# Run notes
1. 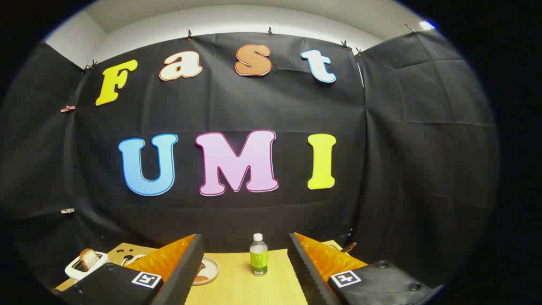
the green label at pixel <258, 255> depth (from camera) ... 474 millimetres.
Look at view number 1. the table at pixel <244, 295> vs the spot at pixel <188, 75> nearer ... The table at pixel <244, 295>.
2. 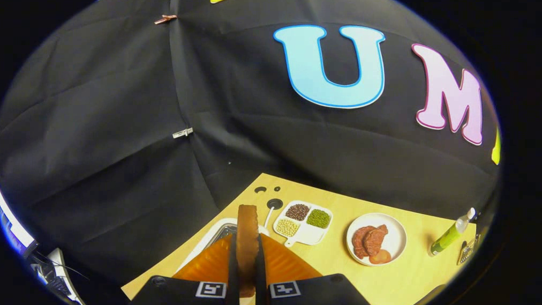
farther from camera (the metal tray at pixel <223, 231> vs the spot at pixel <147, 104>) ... The spot at pixel <147, 104>.
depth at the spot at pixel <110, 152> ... 411 millimetres.
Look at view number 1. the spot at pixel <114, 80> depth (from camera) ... 635 millimetres.
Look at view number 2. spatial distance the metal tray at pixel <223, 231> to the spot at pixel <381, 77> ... 580 millimetres.
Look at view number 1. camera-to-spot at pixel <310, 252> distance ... 101 millimetres.
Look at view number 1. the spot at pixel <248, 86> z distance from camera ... 780 millimetres.
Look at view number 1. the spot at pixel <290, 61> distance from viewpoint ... 839 millimetres.
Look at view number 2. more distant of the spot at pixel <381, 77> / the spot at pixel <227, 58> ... The spot at pixel <227, 58>.
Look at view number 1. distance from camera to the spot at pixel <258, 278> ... 474 millimetres.
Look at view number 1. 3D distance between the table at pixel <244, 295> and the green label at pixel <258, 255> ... 175 millimetres.
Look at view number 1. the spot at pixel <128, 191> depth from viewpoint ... 632 millimetres.
